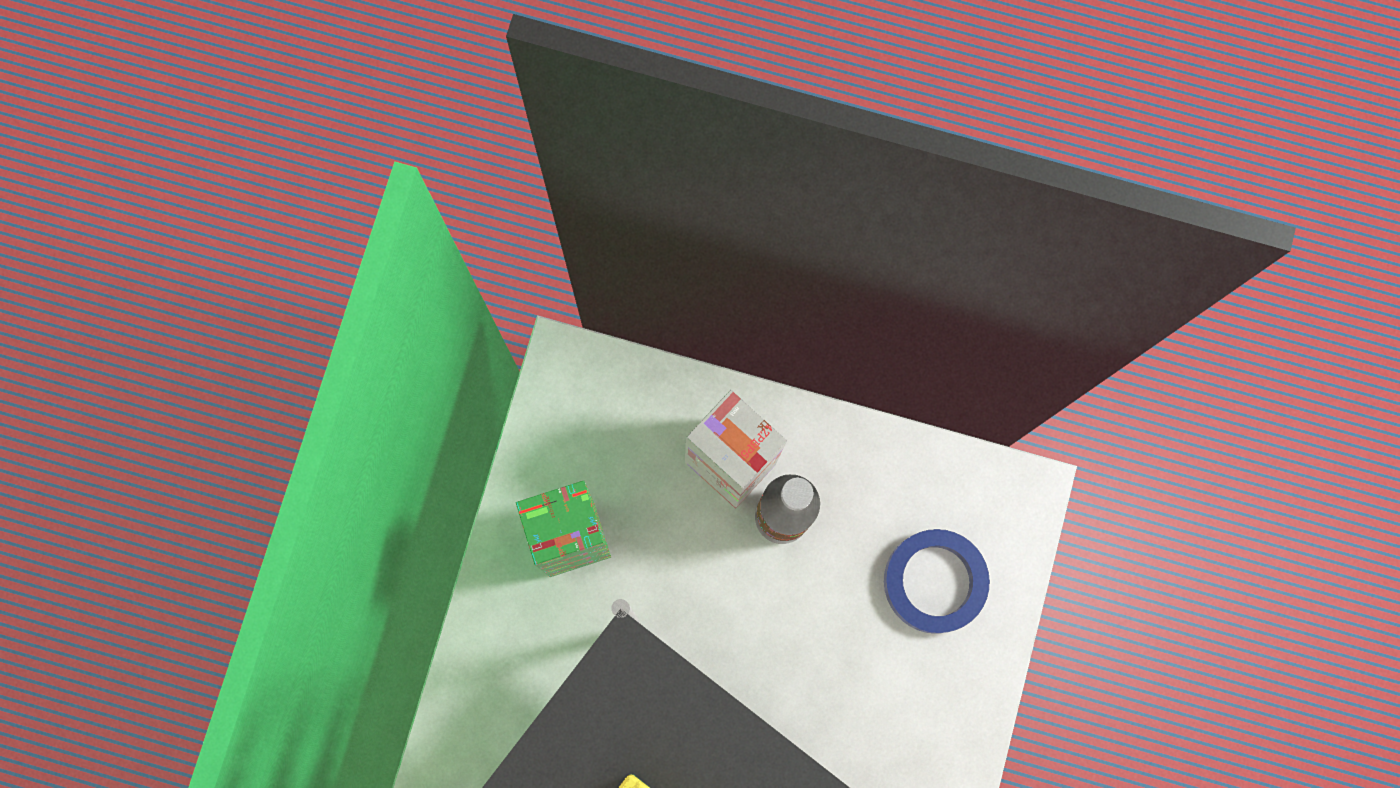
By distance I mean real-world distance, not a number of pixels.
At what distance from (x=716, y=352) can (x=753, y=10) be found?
31.09 inches

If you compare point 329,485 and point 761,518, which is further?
point 761,518

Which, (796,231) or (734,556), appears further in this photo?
(734,556)

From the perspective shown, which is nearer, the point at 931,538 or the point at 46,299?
the point at 931,538

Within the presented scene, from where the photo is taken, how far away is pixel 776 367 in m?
2.261

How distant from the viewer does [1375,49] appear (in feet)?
9.146

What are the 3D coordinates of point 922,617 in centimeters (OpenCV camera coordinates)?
(24.0, 24.1, 174.0)

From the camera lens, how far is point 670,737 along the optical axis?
3.905ft

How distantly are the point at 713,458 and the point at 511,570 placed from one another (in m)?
0.305

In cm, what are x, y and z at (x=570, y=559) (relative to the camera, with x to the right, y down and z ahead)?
(-13.1, 16.8, 163.6)

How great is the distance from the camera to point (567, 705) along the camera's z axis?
1.193 meters

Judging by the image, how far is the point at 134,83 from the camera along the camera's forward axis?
274.3 cm

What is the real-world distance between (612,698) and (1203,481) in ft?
5.611

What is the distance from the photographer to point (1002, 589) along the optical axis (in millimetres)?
1771

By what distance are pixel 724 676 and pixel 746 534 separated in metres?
0.156

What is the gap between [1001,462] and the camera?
1795mm

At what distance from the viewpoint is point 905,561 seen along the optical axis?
1751 millimetres
